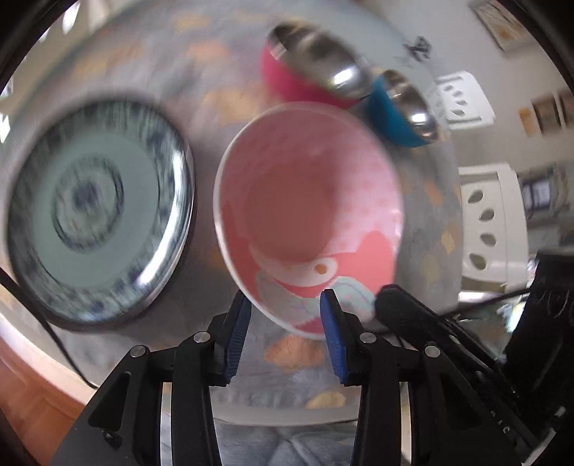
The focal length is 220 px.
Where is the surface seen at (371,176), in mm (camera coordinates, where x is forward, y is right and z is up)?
(168, 72, 52)

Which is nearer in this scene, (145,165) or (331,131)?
(145,165)

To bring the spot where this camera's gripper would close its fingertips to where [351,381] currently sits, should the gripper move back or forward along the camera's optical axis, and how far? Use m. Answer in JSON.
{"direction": "back", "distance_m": 0.066}

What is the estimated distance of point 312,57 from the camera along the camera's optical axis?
18.1cm

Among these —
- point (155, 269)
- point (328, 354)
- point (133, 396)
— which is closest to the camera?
point (133, 396)

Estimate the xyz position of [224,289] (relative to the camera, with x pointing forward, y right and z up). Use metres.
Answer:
(0.161, -0.046, -0.038)

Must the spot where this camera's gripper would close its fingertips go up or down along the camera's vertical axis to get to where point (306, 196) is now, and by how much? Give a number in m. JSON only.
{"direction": "up", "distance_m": 0.071}

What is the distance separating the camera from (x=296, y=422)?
0.178 metres

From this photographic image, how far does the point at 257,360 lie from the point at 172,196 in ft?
0.479

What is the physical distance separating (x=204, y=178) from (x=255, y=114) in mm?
84

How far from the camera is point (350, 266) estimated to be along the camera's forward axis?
0.177 metres

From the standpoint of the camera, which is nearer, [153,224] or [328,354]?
[153,224]

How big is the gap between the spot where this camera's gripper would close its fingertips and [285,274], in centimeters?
4.0

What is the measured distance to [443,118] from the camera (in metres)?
0.459

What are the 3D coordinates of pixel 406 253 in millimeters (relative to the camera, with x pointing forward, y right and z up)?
(256, 159, -19)

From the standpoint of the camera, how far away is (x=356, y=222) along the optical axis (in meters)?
0.185

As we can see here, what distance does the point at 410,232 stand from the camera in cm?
26.5

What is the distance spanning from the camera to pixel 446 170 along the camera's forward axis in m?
0.357

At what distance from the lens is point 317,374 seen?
0.190 metres

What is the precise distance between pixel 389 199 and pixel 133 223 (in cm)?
19.5

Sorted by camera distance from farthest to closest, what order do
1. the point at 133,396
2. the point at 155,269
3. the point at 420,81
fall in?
1. the point at 420,81
2. the point at 155,269
3. the point at 133,396

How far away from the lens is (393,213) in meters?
0.164

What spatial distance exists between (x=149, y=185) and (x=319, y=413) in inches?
10.94

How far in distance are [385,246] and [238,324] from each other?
0.131m

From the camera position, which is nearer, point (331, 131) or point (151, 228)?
point (151, 228)

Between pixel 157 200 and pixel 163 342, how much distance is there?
0.106 meters

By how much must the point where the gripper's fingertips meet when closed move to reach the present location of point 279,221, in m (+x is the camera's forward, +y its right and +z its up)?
(0.047, -0.004, 0.049)
